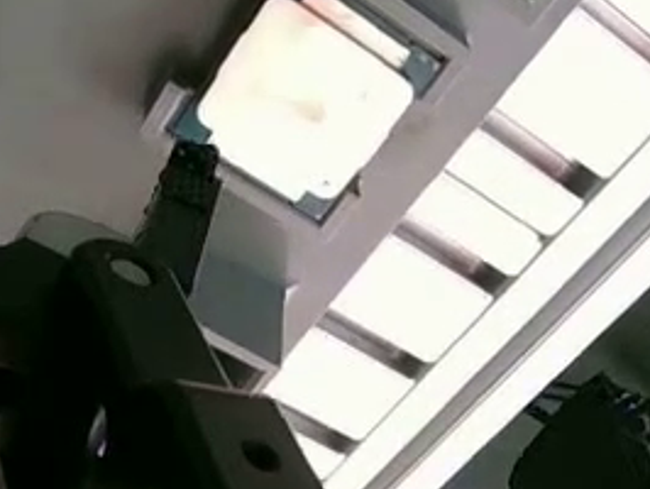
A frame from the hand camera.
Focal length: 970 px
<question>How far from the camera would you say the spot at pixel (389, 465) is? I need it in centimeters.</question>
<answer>approximately 33.7 centimeters</answer>
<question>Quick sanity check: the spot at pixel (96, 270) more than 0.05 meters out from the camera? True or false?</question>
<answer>true</answer>
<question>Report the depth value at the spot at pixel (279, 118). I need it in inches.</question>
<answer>approximately 9.7 inches</answer>
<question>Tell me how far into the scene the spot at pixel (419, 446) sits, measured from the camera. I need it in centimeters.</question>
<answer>approximately 33.2 centimeters</answer>
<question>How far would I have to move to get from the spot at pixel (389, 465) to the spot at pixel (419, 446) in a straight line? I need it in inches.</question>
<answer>approximately 0.5 inches</answer>
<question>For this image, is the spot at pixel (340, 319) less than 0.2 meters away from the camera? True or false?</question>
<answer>false</answer>
